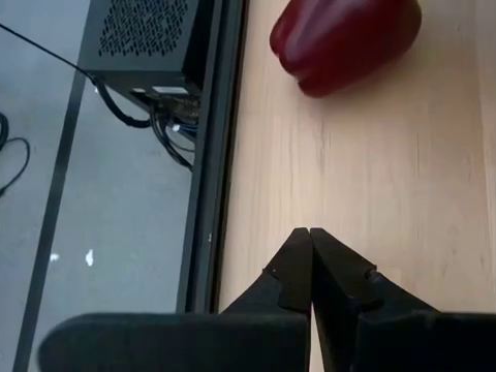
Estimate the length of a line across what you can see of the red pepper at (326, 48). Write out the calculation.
Physical size ≈ 8.3 cm
Endpoints: (272, 48), (408, 48)
Size in the image = 408 - 272 = 136 px
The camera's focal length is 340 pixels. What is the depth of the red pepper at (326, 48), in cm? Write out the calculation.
Distance = focal length × physical size / size in the image = 340 × 8.3 / 136 = 20.8 cm
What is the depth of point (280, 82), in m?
0.239
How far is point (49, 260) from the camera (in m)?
1.302
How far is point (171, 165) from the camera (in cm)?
123.5
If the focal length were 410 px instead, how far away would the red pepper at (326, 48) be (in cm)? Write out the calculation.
Distance = focal length × physical size / size in the image = 410 × 8.3 / 136 = 25.0 cm
